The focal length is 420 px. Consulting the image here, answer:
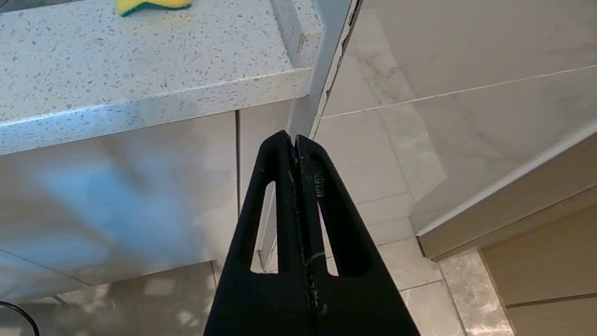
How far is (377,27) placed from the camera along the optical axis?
0.265 meters

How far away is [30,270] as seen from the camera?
69.0 centimetres

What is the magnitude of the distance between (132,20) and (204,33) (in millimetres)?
55

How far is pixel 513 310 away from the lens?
95.4cm

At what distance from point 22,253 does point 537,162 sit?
2.587 ft

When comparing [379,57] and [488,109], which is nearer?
[379,57]

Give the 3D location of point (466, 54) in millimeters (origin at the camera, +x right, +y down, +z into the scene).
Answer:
(124, -85, 328)

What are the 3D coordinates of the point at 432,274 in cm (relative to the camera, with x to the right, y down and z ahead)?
(29.8, 23.8, 98.0)

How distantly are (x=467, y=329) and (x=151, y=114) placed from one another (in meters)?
0.904

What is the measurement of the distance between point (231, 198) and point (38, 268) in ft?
1.260

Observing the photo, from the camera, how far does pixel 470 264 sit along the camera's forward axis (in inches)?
39.19

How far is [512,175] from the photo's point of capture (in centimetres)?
71.2

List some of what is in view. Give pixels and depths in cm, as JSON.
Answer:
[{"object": "tiled floor", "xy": [427, 308], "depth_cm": 95.9}]

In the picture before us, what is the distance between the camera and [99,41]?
0.290 metres

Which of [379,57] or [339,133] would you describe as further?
[339,133]

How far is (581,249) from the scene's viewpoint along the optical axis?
29.74 inches

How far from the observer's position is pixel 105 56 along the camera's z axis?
0.286 metres

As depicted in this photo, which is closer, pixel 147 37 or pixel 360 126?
pixel 147 37
